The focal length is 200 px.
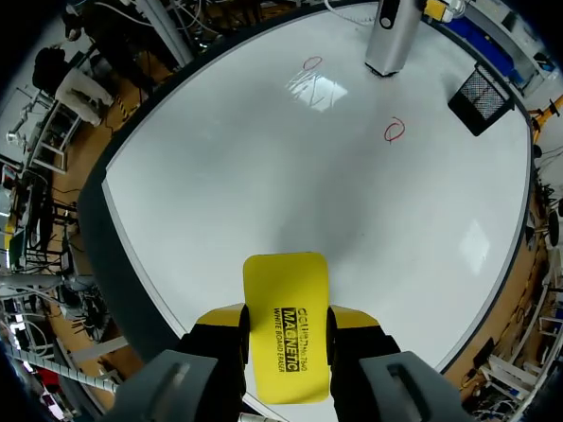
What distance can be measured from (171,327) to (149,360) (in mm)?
94

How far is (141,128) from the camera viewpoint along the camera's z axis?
259 millimetres

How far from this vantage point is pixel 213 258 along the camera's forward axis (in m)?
0.20

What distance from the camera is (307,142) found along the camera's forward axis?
0.21m

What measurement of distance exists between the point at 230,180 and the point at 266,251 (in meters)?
0.09

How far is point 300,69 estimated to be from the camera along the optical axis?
23.6 centimetres

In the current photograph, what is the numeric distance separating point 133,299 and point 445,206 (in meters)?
0.42

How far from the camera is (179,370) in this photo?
4.4 centimetres

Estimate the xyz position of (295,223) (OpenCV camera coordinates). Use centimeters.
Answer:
(1.4, 1.2, 19.4)

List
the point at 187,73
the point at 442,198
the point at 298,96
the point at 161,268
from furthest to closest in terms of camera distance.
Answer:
the point at 187,73, the point at 298,96, the point at 161,268, the point at 442,198

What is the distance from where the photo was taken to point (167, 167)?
230 millimetres

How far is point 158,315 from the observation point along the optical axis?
7.63 inches

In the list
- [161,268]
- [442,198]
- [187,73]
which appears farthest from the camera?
[187,73]

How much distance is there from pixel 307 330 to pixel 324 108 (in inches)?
9.05

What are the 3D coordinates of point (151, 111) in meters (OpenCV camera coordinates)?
(-0.228, -0.178, 0.264)

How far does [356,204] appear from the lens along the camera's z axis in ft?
0.62

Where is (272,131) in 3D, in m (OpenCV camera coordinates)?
(-0.011, -0.093, 0.218)

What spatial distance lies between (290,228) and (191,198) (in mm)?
120

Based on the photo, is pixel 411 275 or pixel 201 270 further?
pixel 201 270

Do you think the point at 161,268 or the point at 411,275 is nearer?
the point at 411,275

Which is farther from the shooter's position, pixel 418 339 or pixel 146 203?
pixel 146 203

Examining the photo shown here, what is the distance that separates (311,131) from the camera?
8.35 inches

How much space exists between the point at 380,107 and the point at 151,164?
31.9cm
